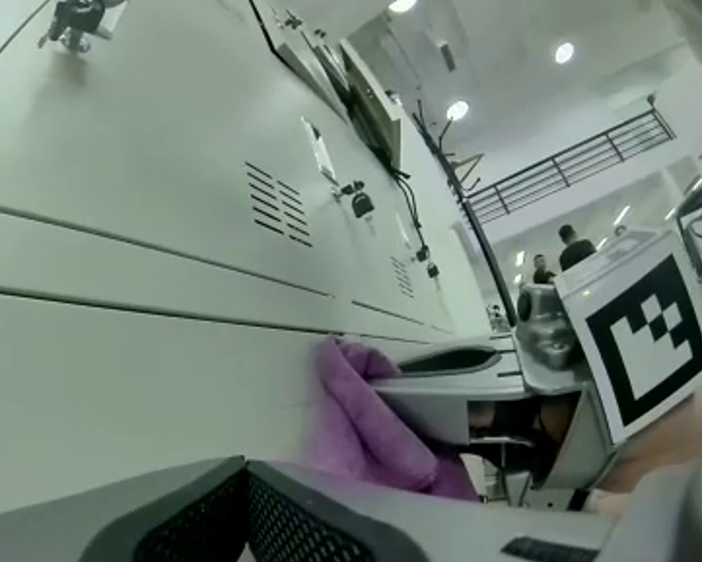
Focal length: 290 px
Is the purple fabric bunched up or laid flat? Bunched up
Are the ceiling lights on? Yes, they are on
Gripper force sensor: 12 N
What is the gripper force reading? 12 N
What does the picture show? A tilted view from a gripper wiping or holding a purple cloth against pale locker-like doors, with a black-and-white square marker, a railing and people in the background.
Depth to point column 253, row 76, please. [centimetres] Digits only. 30.2
